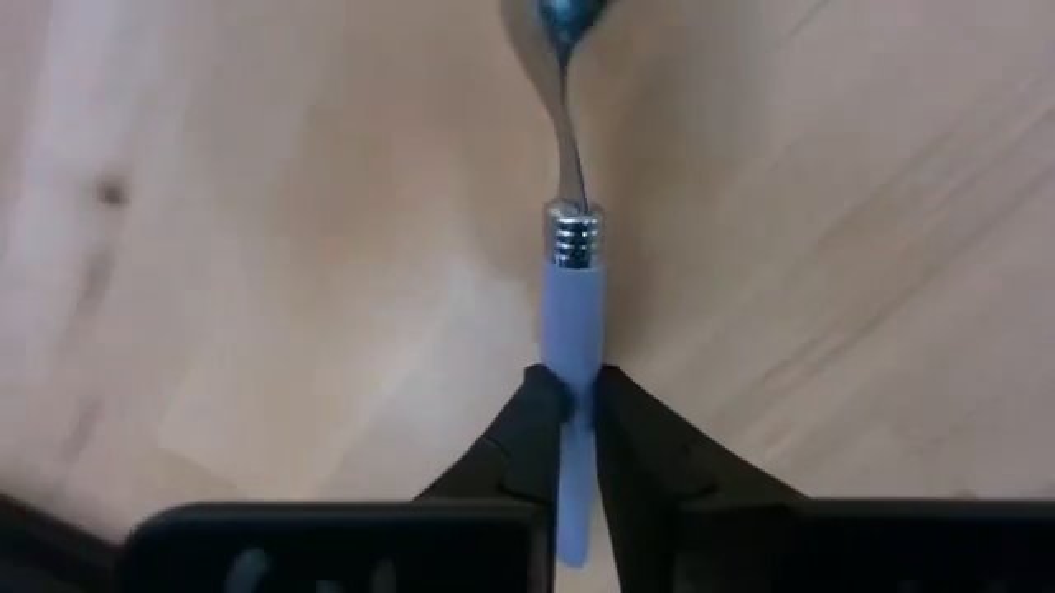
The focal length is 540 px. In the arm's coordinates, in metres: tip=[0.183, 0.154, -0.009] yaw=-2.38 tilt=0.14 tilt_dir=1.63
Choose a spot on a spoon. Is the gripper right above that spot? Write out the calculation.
Spoon: at (572, 287)
Going straight down, the gripper lands at: (580, 384)
Gap right in the image ≈ -0.001 m
Gap up in the image ≈ 0.028 m
Image right, in the arm's axes = (cos(yaw), sin(yaw)) = (cos(-2.38), sin(-2.38)) = (-0.724, -0.690)
Image up, in the arm's axes = (-sin(yaw), cos(yaw)) = (0.690, -0.724)
Move = gap right × image right + gap up × image up = -0.001 × (-0.724, -0.690) + 0.028 × (0.690, -0.724) = (0.020, -0.020) m
Target = tip + move = (0.183, 0.154) + (0.020, -0.020) = (0.203, 0.134) m
Length of the move = √(0.020² + (-0.020)²) = 0.028 m
Lined up (within 0.02 m)? 0.028 ≥ 0.02, so no
